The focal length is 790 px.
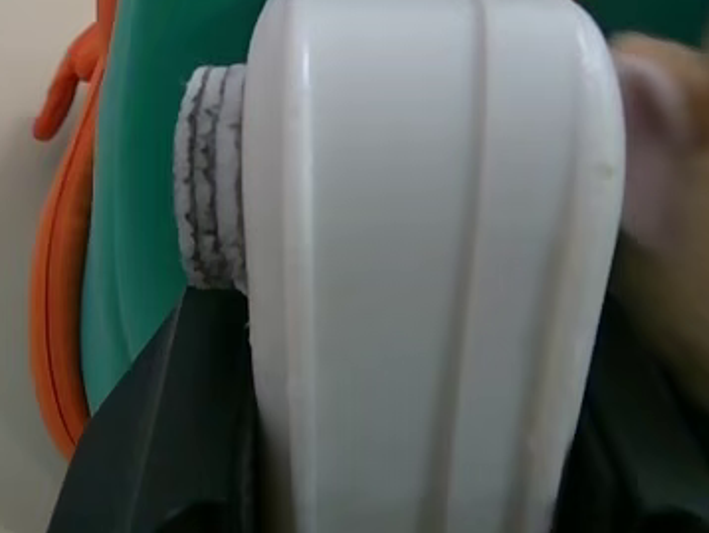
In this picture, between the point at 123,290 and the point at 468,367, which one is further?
the point at 123,290

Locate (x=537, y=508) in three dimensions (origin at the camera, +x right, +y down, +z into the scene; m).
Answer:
(0.015, 0.020, 0.066)

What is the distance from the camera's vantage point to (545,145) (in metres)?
0.060

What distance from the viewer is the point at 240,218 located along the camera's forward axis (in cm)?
6.8

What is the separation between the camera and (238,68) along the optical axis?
70mm

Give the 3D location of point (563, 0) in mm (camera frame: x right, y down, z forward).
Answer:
(17, -22, 64)

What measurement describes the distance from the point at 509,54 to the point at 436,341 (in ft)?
0.076

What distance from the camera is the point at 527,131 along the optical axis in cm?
6.0

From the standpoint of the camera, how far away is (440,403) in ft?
0.204

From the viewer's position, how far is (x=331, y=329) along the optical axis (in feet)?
0.199

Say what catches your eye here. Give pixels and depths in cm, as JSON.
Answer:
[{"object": "white box", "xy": [432, 292], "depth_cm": 6.1}]

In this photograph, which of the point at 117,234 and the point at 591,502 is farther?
the point at 117,234

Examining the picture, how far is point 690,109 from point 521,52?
0.021 m

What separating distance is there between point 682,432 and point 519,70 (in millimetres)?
31

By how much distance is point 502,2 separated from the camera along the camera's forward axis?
0.062m

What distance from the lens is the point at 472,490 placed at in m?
0.065
